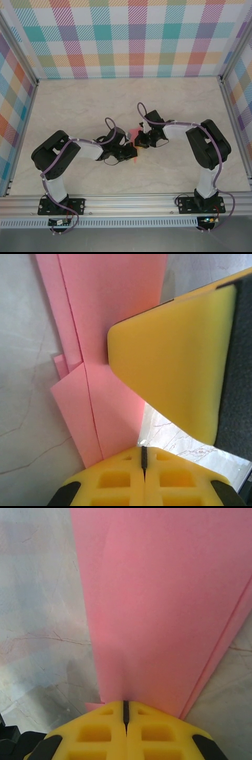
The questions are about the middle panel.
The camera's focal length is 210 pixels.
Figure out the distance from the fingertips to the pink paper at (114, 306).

About 65 millimeters from the pink paper at (114, 306).

